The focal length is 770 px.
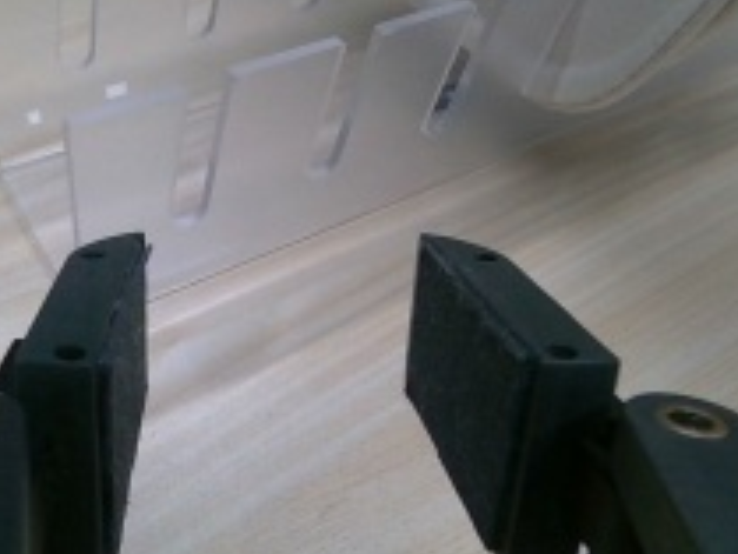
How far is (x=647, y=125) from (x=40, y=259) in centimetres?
21.7

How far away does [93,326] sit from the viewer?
0.082m

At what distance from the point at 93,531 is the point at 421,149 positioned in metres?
0.165

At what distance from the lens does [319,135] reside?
0.194 m

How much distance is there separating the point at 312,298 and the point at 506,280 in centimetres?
11.8

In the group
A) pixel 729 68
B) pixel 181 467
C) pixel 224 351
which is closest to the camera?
pixel 181 467

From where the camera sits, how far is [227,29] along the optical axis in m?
0.231

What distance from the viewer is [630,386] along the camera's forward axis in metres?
0.219

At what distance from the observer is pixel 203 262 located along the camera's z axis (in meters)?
0.198

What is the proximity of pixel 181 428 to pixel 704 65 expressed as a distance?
250mm

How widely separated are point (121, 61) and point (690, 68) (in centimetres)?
21.7

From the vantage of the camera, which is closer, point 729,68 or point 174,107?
point 174,107

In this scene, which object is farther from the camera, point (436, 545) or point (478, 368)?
point (436, 545)

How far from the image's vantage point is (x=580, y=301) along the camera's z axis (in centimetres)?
23.5

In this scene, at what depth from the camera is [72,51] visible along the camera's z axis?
20.7 centimetres

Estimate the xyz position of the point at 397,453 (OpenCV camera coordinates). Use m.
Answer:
(0.006, 0.043, 0.190)

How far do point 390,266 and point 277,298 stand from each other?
0.036 metres

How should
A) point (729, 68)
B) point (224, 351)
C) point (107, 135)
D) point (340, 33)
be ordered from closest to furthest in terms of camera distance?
point (107, 135), point (224, 351), point (340, 33), point (729, 68)

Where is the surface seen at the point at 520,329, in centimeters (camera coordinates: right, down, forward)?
(1.6, 0.6, 8.8)

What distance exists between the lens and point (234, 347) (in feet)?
0.646

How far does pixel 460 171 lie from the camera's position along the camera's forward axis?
253 millimetres

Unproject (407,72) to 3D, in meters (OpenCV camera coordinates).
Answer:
(0.009, -0.049, 0.192)

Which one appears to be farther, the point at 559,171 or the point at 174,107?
the point at 559,171
